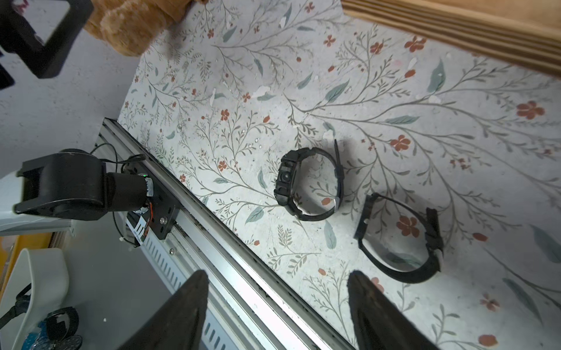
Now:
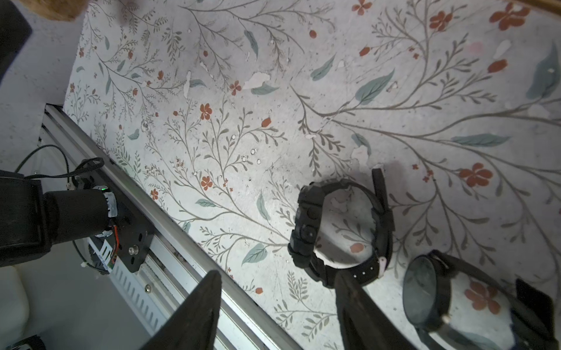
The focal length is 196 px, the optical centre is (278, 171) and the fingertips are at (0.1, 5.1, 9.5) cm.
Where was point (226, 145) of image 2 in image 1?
[238, 137]
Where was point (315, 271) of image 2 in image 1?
[292, 208]
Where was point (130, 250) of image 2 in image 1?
[161, 220]
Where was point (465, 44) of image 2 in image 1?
[391, 61]
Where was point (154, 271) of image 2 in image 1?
[177, 239]
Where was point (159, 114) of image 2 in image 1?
[191, 119]
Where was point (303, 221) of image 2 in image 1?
[282, 170]
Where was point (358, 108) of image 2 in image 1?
[327, 105]
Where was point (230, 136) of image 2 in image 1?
[241, 130]
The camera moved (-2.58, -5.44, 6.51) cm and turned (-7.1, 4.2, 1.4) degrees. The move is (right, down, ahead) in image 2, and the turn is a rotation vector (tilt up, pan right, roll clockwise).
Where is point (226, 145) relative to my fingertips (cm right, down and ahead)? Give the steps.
Match in image 1: (238, 137)
Lens distortion: small
With the camera's turn undone = (238, 137) rotated by (7.1, -4.2, -1.4) degrees = (220, 112)
Disparity in y = 112 − 145 = -33 px
Pixels from centre = 112 − 171 = -59 px
Depth = (focal length × move down − pixels from centre × move ahead) / disparity = (196 × (-5.44) − (-59) × 6.51) / (-33) = (-1066.24 − (-384.09)) / (-33) = -682.15 / (-33) = 20.7 cm
Right of the camera ≈ -5.5 cm
Down from the camera ≈ -2.6 cm
From the fingertips = (right, down, depth) − fingertips = (-5.5, -2.6, 20.7) − (0.1, 5.1, 9.5) = (-5.6, -7.7, 11.2) cm
Would closing now pinch that exact spot? no
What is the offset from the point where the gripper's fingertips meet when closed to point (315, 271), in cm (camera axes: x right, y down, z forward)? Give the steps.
Match in image 1: (292, 208)
Lens distortion: small
With the camera's turn undone = (292, 208) rotated by (7.1, -4.2, -1.4) degrees = (278, 183)
Disparity in y = 183 − 271 = -88 px
Pixels from centre = 183 − 171 = 12 px
Depth = (focal length × move down − pixels from centre × move ahead) / disparity = (196 × (-5.44) − 12 × 6.51) / (-88) = (-1066.24 − 78.12) / (-88) = -1144.36 / (-88) = 13.0 cm
Right of the camera ≈ 2.5 cm
Down from the camera ≈ 6.2 cm
From the fingertips = (right, down, depth) − fingertips = (2.5, 6.2, 13.0) − (0.1, 5.1, 9.5) = (2.4, 1.1, 3.5) cm
Would closing now pinch that exact spot? no
